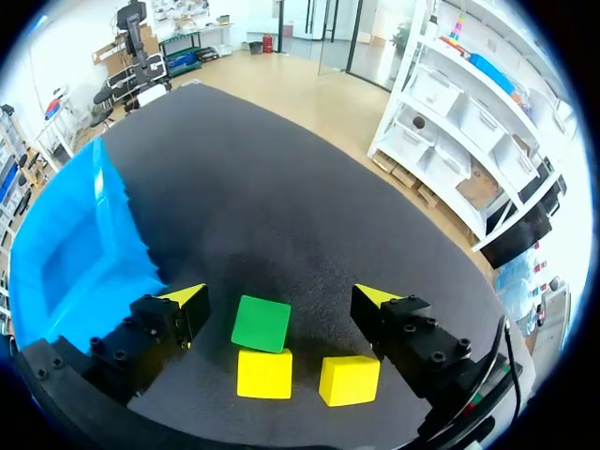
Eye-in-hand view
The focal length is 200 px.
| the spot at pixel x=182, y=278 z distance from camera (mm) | 131 |
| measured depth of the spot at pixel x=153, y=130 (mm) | 228 |
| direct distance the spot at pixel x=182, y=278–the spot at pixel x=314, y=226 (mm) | 114 |
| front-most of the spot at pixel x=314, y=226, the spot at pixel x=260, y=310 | spot at pixel x=260, y=310 |
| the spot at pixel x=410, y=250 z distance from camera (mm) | 153 |
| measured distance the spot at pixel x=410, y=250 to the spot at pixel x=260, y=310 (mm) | 137 |
